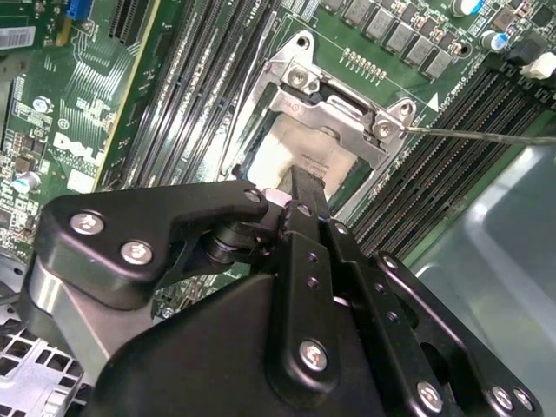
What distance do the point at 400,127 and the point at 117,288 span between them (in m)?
0.140

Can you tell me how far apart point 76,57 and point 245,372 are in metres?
0.157

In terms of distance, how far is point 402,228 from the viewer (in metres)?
0.191

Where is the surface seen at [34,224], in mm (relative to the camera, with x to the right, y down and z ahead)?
(-141, 11, 197)

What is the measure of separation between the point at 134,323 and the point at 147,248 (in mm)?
15

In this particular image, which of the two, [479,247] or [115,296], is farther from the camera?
[479,247]

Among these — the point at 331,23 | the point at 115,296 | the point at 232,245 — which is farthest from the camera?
the point at 331,23

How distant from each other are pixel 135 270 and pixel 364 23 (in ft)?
0.438

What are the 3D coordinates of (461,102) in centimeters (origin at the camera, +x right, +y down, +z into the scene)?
(8.4, -4.7, 15.4)

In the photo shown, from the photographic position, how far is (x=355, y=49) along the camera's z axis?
149 mm

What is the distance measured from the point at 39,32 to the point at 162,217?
0.097 m

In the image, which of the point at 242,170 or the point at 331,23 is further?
the point at 242,170

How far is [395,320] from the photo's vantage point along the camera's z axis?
88 mm

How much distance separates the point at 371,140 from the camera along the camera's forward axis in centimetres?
16.3

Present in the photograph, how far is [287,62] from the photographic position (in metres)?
0.151

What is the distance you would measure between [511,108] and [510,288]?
0.266 feet

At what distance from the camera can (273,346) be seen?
0.067 m

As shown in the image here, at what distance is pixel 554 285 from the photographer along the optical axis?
133 millimetres

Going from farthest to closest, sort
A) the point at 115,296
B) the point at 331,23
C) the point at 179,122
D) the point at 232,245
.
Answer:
1. the point at 179,122
2. the point at 331,23
3. the point at 232,245
4. the point at 115,296

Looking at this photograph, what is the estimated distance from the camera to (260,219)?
0.115 metres

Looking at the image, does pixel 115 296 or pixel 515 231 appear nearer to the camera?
pixel 115 296

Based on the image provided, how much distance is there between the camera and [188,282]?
0.216m

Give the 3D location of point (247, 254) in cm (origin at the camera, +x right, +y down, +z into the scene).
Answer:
(-1.0, 1.6, 11.6)
